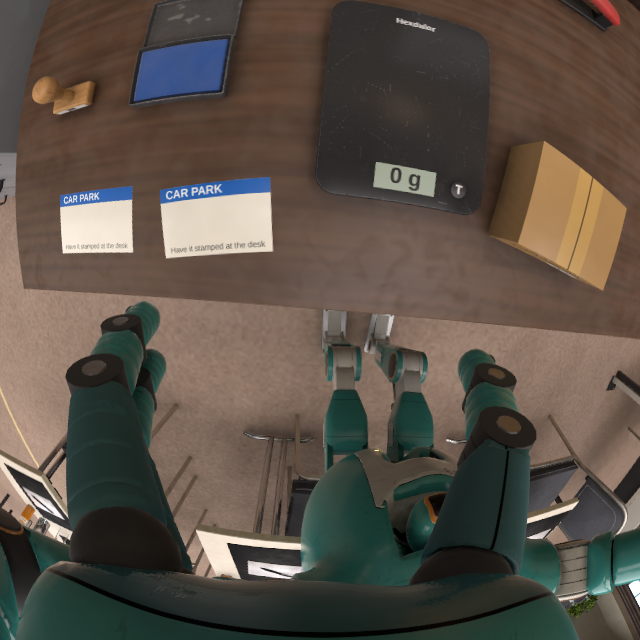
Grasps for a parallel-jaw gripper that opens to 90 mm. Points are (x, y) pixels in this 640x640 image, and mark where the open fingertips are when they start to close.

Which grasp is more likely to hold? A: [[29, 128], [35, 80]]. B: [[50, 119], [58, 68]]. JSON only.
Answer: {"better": "B", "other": "misses"}

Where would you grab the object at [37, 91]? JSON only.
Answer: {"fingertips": [[50, 114], [58, 72]]}

